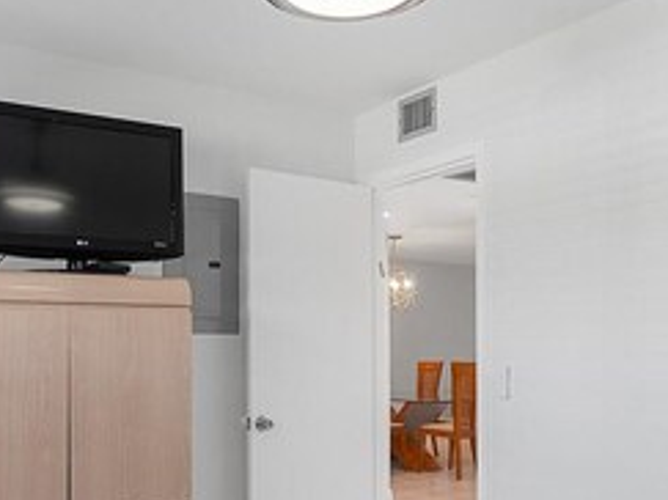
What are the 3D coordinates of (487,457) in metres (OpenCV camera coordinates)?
(0.65, 0.90, 3.31)

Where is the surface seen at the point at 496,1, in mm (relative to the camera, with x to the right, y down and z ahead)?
(559, -861, 2974)

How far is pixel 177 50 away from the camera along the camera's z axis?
10.9 feet

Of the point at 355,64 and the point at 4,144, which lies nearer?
the point at 4,144

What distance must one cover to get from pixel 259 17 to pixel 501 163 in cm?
116

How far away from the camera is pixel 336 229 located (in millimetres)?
3866

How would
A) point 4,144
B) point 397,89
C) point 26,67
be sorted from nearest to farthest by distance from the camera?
point 4,144 < point 26,67 < point 397,89

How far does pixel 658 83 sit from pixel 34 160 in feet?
7.17

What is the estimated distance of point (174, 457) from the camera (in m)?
2.82

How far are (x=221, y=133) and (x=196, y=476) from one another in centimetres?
161

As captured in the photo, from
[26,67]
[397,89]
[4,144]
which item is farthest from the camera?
[397,89]

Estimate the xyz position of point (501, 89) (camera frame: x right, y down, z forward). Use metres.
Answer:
(0.68, -0.64, 3.44)

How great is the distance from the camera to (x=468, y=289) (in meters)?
11.0

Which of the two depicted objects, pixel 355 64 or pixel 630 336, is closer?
pixel 630 336

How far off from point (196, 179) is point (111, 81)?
0.56 meters

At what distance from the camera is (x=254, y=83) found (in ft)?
12.3

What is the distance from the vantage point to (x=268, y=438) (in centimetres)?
350

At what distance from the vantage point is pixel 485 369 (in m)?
3.36

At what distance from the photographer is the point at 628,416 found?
2.81 meters

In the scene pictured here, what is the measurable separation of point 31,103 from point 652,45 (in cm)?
236

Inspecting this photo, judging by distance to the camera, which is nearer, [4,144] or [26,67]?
[4,144]

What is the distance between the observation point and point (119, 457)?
8.81 feet

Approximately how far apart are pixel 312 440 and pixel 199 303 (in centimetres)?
85
